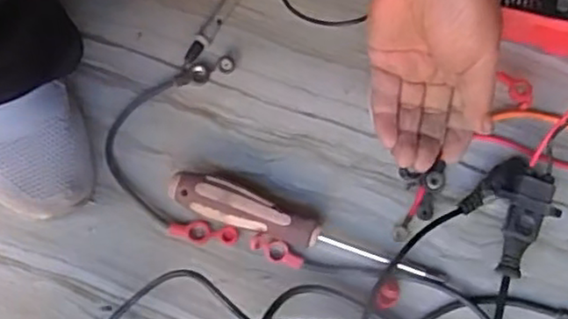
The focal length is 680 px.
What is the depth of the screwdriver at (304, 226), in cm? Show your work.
Opposite edges: (173, 204), (432, 271)
Actual size across the view ≈ 19.1 cm
Size in the image = √((432 − 173)² + (271 − 204)²) = 268 px
Depth = focal length × actual size / size in the image = 680 × 19.1 / 268 = 48.5 cm
